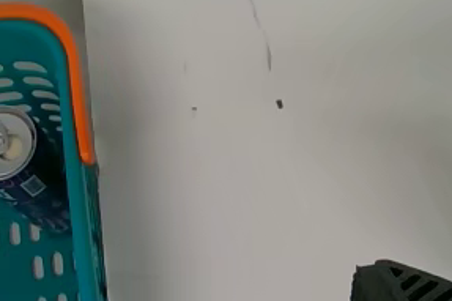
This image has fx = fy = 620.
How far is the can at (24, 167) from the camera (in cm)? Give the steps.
Real span ≈ 5.2 cm
Edges: (0, 198), (47, 139)
Span in pixels = √((47 − 0)² + (198 − 139)²) = 75 px
Distance = focal length × real span ÷ span in pixels = 620 × 5.2 ÷ 75 = 43.0 cm
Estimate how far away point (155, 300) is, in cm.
39.0
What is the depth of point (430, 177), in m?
0.394
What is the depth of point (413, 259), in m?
0.383
